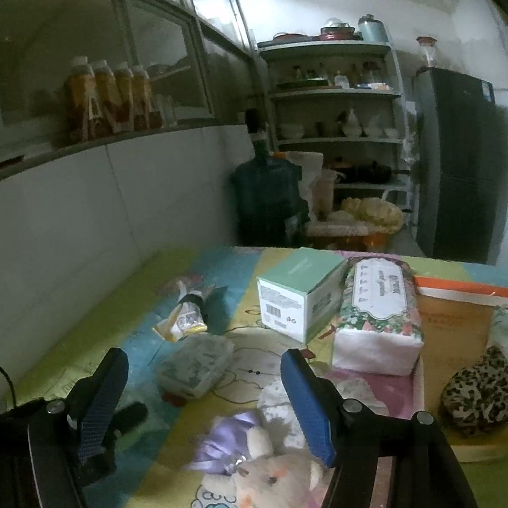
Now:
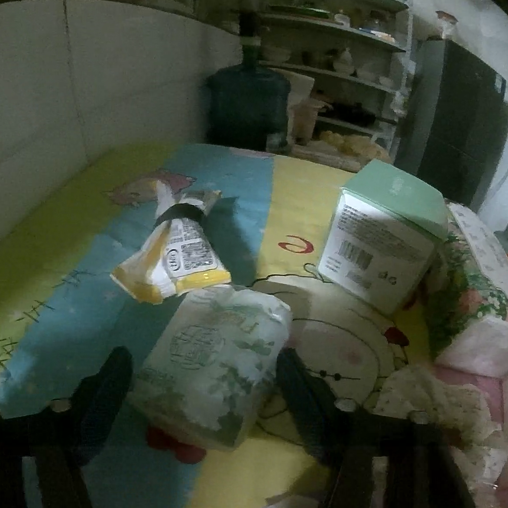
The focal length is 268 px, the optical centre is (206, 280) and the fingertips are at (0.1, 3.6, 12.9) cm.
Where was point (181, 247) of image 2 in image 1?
[185, 315]
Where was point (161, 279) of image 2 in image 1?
[176, 330]
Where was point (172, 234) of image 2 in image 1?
[182, 310]
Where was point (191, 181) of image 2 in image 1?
[203, 278]
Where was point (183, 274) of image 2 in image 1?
[186, 328]
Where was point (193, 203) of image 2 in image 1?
[195, 293]
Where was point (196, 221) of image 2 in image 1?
[195, 303]
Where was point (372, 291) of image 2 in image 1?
[288, 329]
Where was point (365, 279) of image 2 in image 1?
[282, 323]
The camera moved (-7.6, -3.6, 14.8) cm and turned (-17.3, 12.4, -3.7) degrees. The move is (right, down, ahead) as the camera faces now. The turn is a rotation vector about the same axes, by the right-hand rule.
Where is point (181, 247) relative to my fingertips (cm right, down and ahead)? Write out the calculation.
In image 1: (185, 315)
Lens distortion: small
Corrected for the turn = (185, 315) rotated by (17.3, -12.4, 3.7) degrees = (124, 229)
Disparity in x = 124 - 181 = -57 px
Pixels from centre = 124 - 206 = -82 px
Depth = (focal length * move right - pixels from centre * move ahead) / disparity = (268 * (-7.6) - (-82) * 14.8) / (-57) = (-2036.8 - (-1213.6)) / (-57) = -823.2 / (-57) = 14.4 cm
Right of the camera = (x - centre x) * depth / focal length = (181 - 206) * 14.4 / 268 = -1.3 cm
Down from the camera = (y - centre y) * depth / focal length = (247 - 280) * 14.4 / 268 = -1.8 cm
From the fingertips = (right, down, depth) - fingertips = (-1.3, -1.8, 14.4) - (0.1, 3.6, 12.9) = (-1.4, -5.4, 1.5) cm
If I closed now, would that point be between the fingertips? no
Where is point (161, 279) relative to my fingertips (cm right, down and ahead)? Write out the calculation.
In image 1: (176, 330)
Lens distortion: small
Corrected for the turn = (176, 330) rotated by (17.3, -12.4, 3.7) degrees = (114, 244)
Disparity in x = 114 - 161 = -47 px
Pixels from centre = 114 - 206 = -92 px
Depth = (focal length * move right - pixels from centre * move ahead) / disparity = (268 * (-7.6) - (-92) * 14.8) / (-47) = (-2036.8 - (-1361.6)) / (-47) = -675.2 / (-47) = 14.4 cm
Right of the camera = (x - centre x) * depth / focal length = (161 - 206) * 14.4 / 268 = -2.4 cm
Down from the camera = (y - centre y) * depth / focal length = (279 - 280) * 14.4 / 268 = -0.1 cm
From the fingertips = (right, down, depth) - fingertips = (-2.4, -0.1, 14.4) - (0.1, 3.6, 12.9) = (-2.5, -3.7, 1.5) cm
If I closed now, would that point be between the fingertips? no
